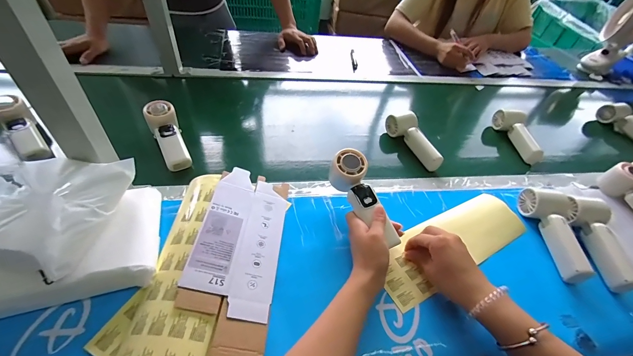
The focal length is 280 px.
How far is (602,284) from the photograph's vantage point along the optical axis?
44.5 cm

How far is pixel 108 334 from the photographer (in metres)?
0.331

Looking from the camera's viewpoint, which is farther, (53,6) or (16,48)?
(53,6)

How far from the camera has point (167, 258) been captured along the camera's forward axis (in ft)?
1.237

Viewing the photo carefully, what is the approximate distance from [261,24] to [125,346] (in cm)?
211.9

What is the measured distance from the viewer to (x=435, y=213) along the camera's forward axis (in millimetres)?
510

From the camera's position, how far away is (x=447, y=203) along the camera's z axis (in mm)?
535

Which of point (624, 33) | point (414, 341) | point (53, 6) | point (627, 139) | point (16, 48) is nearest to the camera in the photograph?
point (16, 48)

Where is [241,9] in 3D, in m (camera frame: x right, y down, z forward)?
(-0.507, -1.144, 1.926)

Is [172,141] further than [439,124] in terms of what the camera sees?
No

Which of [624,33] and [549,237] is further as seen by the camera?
[624,33]

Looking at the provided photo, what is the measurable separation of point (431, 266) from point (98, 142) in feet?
1.589

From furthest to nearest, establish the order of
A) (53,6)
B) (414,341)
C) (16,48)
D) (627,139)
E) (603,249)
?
(53,6), (627,139), (603,249), (414,341), (16,48)

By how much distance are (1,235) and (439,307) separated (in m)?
0.536

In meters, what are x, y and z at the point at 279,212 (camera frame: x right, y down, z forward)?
(-0.061, 0.057, 0.468)

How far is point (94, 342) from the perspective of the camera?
32.3cm

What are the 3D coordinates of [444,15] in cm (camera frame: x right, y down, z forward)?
(52.4, -66.9, 116.3)

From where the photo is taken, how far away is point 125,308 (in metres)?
0.350

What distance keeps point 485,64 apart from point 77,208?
3.992 feet

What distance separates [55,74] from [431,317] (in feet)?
1.792

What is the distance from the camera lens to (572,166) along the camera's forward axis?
727mm

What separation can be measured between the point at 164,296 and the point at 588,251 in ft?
2.179

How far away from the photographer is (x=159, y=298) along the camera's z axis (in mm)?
339
